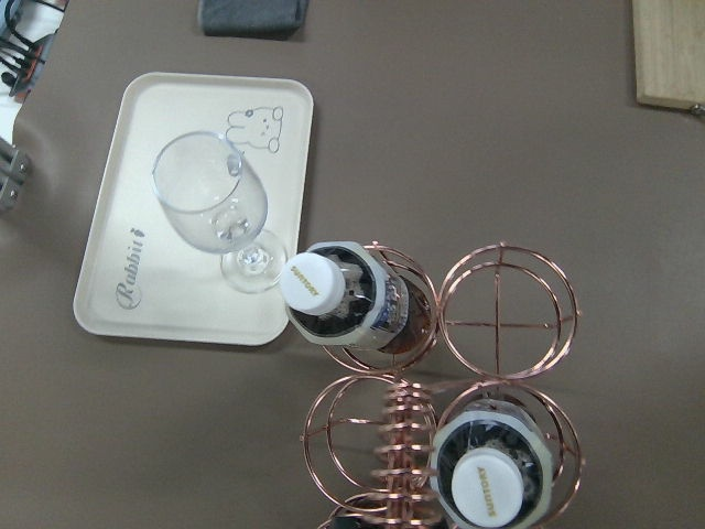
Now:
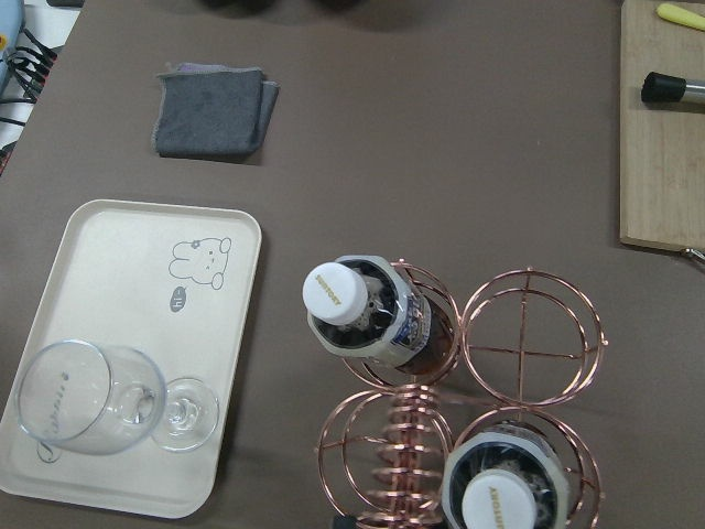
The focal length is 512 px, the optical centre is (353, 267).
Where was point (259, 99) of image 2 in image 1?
out of view
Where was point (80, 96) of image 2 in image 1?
out of view
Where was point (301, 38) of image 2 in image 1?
out of view
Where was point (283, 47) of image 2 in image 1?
out of view
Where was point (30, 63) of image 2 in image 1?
out of view
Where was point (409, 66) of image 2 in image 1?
out of view
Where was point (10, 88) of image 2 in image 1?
out of view
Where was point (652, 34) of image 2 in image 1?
out of view
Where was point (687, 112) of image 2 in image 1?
out of view
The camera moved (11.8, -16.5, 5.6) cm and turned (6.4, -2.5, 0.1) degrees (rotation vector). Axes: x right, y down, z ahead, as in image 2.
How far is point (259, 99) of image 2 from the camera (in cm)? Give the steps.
Same point in image 1: out of view, so can't triangulate
Estimated depth ≈ 61.3 cm
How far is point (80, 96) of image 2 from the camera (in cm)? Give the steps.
Same point in image 1: out of view, so can't triangulate
Estimated depth ≈ 64.2 cm
